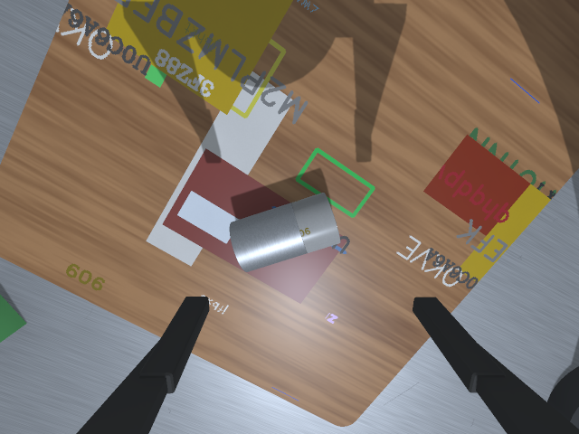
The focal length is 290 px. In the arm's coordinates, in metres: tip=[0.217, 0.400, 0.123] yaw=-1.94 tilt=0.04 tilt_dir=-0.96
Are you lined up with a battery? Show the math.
Battery: pixel (284, 232)
Going straight down, the gripper lands at: (301, 252)
Offset right in the image ≈ -0.010 m
Offset up in the image ≈ 0.013 m
Image right, in the arm's axes = (cos(yaw), sin(yaw)) = (cos(-1.94), sin(-1.94)) = (-0.361, -0.933)
Image up, in the arm's axes = (-sin(yaw), cos(yaw)) = (0.933, -0.361)
Move = offset right × image right + offset up × image up = -0.010 × (-0.361, -0.933) + 0.013 × (0.933, -0.361) = (0.016, 0.005) m
Target = tip + move = (0.217, 0.400) + (0.016, 0.005) = (0.233, 0.405) m
Length of the move = √(0.016² + 0.005²) = 0.017 m
Lined up (within 0.02 m)? 0.017 < 0.02, so yes
